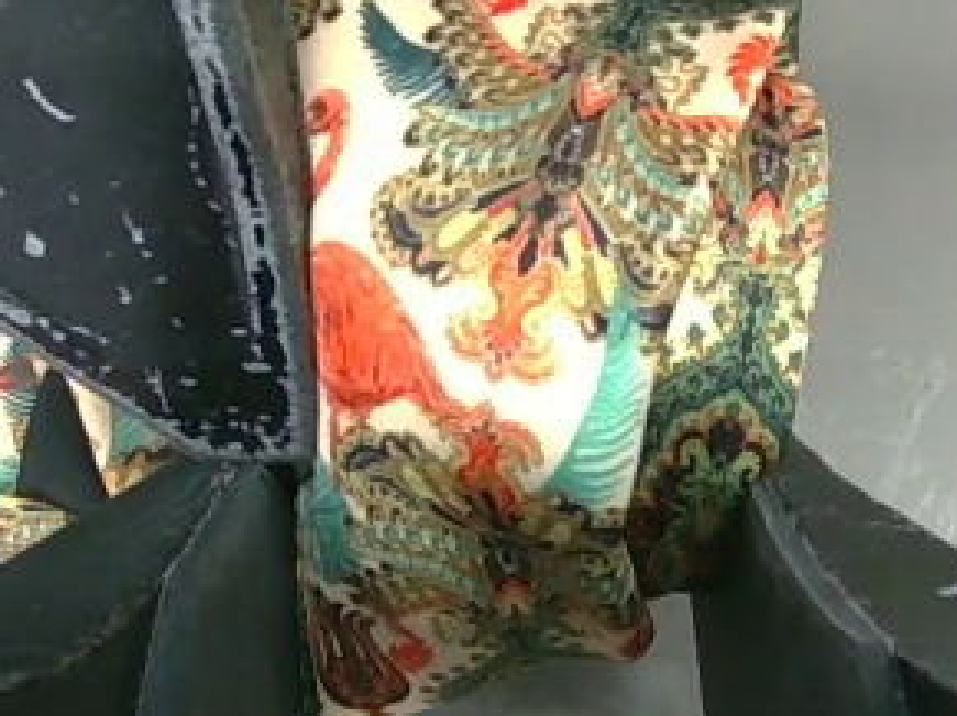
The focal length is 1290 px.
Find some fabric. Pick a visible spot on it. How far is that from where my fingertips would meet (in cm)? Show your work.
Where the fingertips would meet: pixel (500, 402), depth ≈ 14.9 cm
Fabric: pixel (575, 143), depth ≈ 10.4 cm
Forward = object depth - fingertip depth = 10.4 - 14.9 = -4.5 cm
Right of the fingertips ≈ 0.6 cm
Down from the fingertips ≈ -2.7 cm
Distance = sqrt(forward^2 + right^2 + down^2) = sqrt((-4.5)^2 + 0.6^2 + (-2.7)^2) = 5.3 cm
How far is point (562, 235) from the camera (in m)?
0.10
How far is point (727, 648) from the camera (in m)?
0.12
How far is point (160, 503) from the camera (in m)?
0.10
